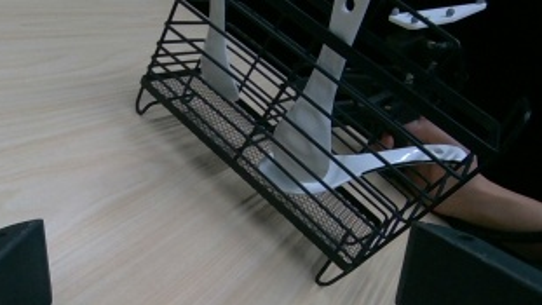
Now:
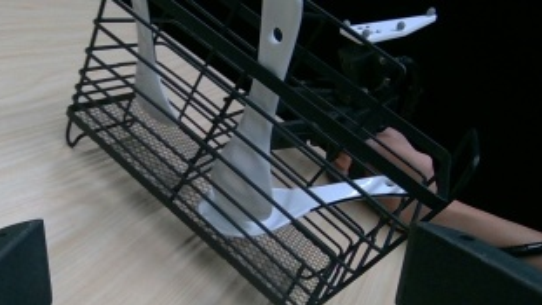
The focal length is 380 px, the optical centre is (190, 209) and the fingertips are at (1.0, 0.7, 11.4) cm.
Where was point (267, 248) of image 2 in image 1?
[325, 202]
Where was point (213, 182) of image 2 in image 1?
[277, 141]
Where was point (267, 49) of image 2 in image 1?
[339, 18]
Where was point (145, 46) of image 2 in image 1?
[217, 16]
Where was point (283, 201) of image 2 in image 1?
[342, 161]
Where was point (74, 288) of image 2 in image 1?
[146, 231]
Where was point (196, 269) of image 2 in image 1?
[252, 225]
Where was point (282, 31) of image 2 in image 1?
[354, 1]
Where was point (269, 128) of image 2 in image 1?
[333, 90]
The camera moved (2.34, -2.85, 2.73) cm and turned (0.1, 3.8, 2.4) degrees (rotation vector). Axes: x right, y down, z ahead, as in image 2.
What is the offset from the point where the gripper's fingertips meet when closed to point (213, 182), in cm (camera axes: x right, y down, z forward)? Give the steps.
In image 1: (277, 141)
Lens distortion: small
Without the rotation = (277, 141) rotated by (-0.1, -3.8, -2.4) degrees = (248, 140)
Shift in y = 140 - 182 = -42 px
Pixels from centre = 140 - 209 = -69 px
Depth = (focal length * move down - pixels from centre * move ahead) / shift = (380 * (-2.85) - (-69) * 2.73) / (-42) = (-1083 - (-188.37)) / (-42) = -894.63 / (-42) = 21.3 cm
Right of the camera = (x - centre x) * depth / focal length = (213 - 190) * 21.3 / 380 = 1.3 cm
Down from the camera = (y - centre y) * depth / focal length = (182 - 209) * 21.3 / 380 = -1.5 cm
Offset = (right, down, depth) - fingertips = (1.3, -1.5, 21.3) - (1.0, 0.7, 11.4) = (0.3, -2.2, 9.9) cm
Is that point where the fingertips would close? no
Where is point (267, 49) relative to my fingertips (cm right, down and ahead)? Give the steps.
In image 1: (339, 18)
Lens distortion: small
Without the rotation = (339, 18) rotated by (-0.1, -3.8, -2.4) degrees = (303, 18)
Shift in x = 303 - 267 = 36 px
Pixels from centre = 303 - 190 = 113 px
Depth = (focal length * move right - pixels from centre * move ahead) / shift = (380 * 2.34 - 113 * 2.73) / 36 = (889.2 - 308.49) / 36 = 580.71 / 36 = 16.1 cm
Right of the camera = (x - centre x) * depth / focal length = (267 - 190) * 16.1 / 380 = 3.3 cm
Down from the camera = (y - centre y) * depth / focal length = (49 - 209) * 16.1 / 380 = -6.8 cm
Offset = (right, down, depth) - fingertips = (3.3, -6.8, 16.1) - (1.0, 0.7, 11.4) = (2.3, -7.5, 4.7) cm
Is that point where the fingertips would close? no
